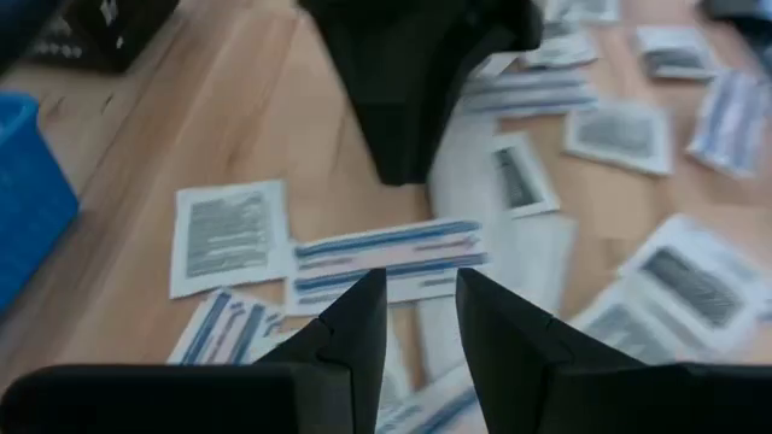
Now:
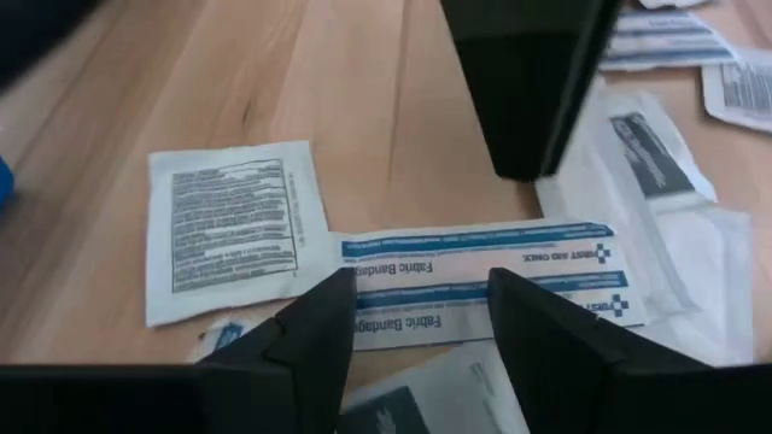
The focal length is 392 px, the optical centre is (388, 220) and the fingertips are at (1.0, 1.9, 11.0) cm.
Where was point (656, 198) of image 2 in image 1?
[514, 207]
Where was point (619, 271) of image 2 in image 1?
[478, 256]
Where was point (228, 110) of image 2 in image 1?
[219, 156]
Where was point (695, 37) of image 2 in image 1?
[570, 90]
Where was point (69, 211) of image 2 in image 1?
[113, 226]
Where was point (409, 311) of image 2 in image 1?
[335, 288]
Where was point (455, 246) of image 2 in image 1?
[370, 244]
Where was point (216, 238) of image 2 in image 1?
[215, 244]
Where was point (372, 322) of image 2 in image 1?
[311, 296]
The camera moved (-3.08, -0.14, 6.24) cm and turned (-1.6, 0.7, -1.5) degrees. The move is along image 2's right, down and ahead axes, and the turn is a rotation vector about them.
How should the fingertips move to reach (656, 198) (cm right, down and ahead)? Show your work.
Same point in image 1: (514, 207)
Lens distortion: small
Without the rotation = (514, 207) rotated by (1.6, -0.7, 1.5) degrees = (509, 199)
Disparity in x = 509 - 656 = -147 px
Pixels from centre = 509 - 388 = 121 px
Depth = (focal length · move right - pixels from centre · move ahead) / disparity = (392 · (-3.08) - 121 · 6.24) / (-147) = (-1207.36 - 755.04) / (-147) = -1962.4 / (-147) = 13.3 cm
Right of the camera = (x - centre x) · depth / focal length = (656 - 388) · 13.3 / 392 = 9.1 cm
Down from the camera = (y - centre y) · depth / focal length = (198 - 220) · 13.3 / 392 = -0.7 cm
From the fingertips = (right, down, depth) - fingertips = (9.1, -0.7, 13.3) - (1.0, 1.9, 11.0) = (8.1, -2.6, 2.3) cm
Between the fingers? no
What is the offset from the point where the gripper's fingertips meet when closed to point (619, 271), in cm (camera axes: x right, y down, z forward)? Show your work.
Same point in image 1: (478, 256)
Lens distortion: small
Without the rotation = (478, 256) rotated by (1.6, -0.7, 1.5) degrees = (472, 247)
Disparity in x = 472 - 619 = -147 px
Pixels from centre = 472 - 388 = 84 px
Depth = (focal length · move right - pixels from centre · move ahead) / disparity = (392 · (-3.08) - 84 · 6.24) / (-147) = (-1207.36 - 524.16) / (-147) = -1731.52 / (-147) = 11.8 cm
Right of the camera = (x - centre x) · depth / focal length = (619 - 388) · 11.8 / 392 = 7.0 cm
Down from the camera = (y - centre y) · depth / focal length = (271 - 220) · 11.8 / 392 = 1.5 cm
From the fingertips = (right, down, depth) - fingertips = (7.0, 1.5, 11.8) - (1.0, 1.9, 11.0) = (6.0, -0.4, 0.8) cm
Between the fingers? no
